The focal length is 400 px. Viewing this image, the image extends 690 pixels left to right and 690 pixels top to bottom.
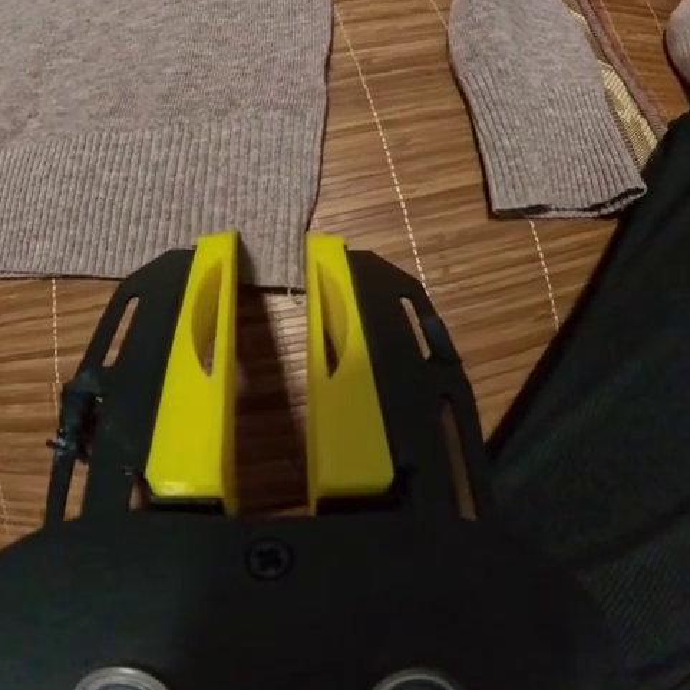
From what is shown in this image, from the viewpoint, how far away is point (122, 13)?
15.9cm

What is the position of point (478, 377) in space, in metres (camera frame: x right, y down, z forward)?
(0.056, 0.015, 0.168)

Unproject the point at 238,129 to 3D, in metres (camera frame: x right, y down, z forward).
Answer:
(-0.047, -0.097, 0.160)

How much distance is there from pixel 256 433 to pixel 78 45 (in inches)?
9.55

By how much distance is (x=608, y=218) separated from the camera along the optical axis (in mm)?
173

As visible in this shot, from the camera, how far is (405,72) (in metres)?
0.166

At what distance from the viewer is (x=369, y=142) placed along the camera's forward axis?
0.543ft

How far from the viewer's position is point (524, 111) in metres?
0.163

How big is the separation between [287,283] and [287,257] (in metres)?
0.011

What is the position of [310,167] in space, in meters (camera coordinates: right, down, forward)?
(-0.013, -0.076, 0.161)

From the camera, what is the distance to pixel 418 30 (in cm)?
16.8

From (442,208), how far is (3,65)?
0.953 feet

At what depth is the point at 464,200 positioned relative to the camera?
0.168 meters

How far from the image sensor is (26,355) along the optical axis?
156mm

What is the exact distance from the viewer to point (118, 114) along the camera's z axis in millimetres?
158

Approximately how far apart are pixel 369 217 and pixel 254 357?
7.6 cm

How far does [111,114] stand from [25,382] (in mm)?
144

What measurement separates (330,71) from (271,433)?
0.557ft
